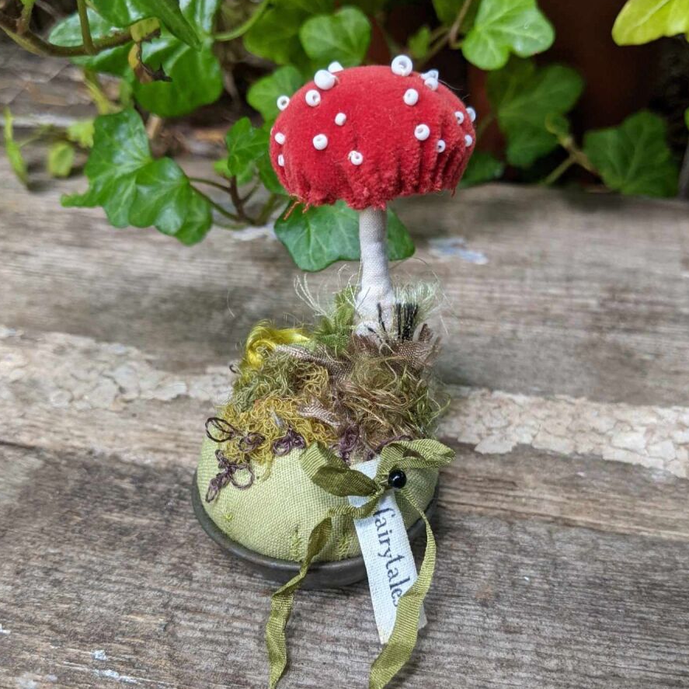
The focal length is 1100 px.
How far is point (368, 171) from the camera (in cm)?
26.4
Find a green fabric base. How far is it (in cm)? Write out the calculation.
Pixel: (289, 506)
Edges: (203, 502), (417, 516)
Apparent size = √((417 − 203)² + (516 − 502)²) = 214 px
True size ≈ 5.6 cm
Distance = focal length × true size / apparent size = 1100 × 5.6 / 214 = 28.8 cm
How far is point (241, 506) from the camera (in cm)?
28.7
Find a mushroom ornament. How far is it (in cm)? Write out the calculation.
Pixel: (342, 373)
Edges: (272, 685), (379, 70)
Apparent size = √((379 − 272)² + (685 − 70)²) = 624 px
True size ≈ 16.1 cm
Distance = focal length × true size / apparent size = 1100 × 16.1 / 624 = 28.4 cm
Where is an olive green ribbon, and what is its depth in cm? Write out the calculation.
Pixel: (323, 530)
Edges: (274, 688), (386, 446)
Apparent size = √((386 − 274)² + (688 − 446)²) = 267 px
True size ≈ 6.7 cm
Distance = focal length × true size / apparent size = 1100 × 6.7 / 267 = 27.6 cm
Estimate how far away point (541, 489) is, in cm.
33.3
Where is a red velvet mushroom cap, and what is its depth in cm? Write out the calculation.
Pixel: (371, 136)
Edges: (270, 147), (472, 127)
Apparent size = √((472 − 270)² + (147 − 127)²) = 203 px
True size ≈ 4.9 cm
Distance = focal length × true size / apparent size = 1100 × 4.9 / 203 = 26.6 cm
